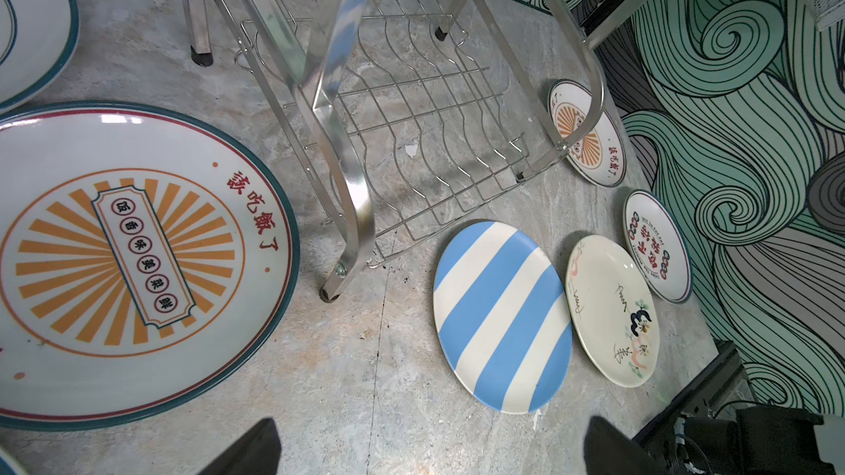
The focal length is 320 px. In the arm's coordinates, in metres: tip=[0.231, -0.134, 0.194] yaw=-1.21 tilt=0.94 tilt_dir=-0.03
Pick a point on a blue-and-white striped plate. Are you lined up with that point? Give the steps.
Blue-and-white striped plate: pixel (502, 314)
Where the gripper would land if it went straight down: (316, 403)
Offset right in the image ≈ 0.197 m
Offset up in the image ≈ 0.082 m
Image right, in the arm's axes = (cos(yaw), sin(yaw)) = (cos(-1.21), sin(-1.21)) = (0.353, -0.936)
Image up, in the arm's axes = (-sin(yaw), cos(yaw)) = (0.936, 0.353)
Move = offset right × image right + offset up × image up = 0.197 × (0.353, -0.936) + 0.082 × (0.936, 0.353) = (0.146, -0.155) m
New position = tip + move = (0.231, -0.134) + (0.146, -0.155) = (0.377, -0.289) m
Length of the move = √(0.146² + (-0.155)²) = 0.213 m
Lined up (within 0.02 m)? 0.213 ≥ 0.02, so no
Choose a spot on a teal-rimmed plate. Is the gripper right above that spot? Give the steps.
Teal-rimmed plate: pixel (144, 245)
Where the gripper would land if it went straight down: (316, 403)
Offset right in the image ≈ -0.130 m
Offset up in the image ≈ 0.098 m
Image right, in the arm's axes = (cos(yaw), sin(yaw)) = (cos(-1.21), sin(-1.21)) = (0.353, -0.936)
Image up, in the arm's axes = (-sin(yaw), cos(yaw)) = (0.936, 0.353)
Move = offset right × image right + offset up × image up = -0.130 × (0.353, -0.936) + 0.098 × (0.936, 0.353) = (0.046, 0.156) m
New position = tip + move = (0.231, -0.134) + (0.046, 0.156) = (0.277, 0.022) m
Length of the move = √(0.046² + 0.156²) = 0.163 m
Lined up (within 0.02 m)? 0.163 ≥ 0.02, so no
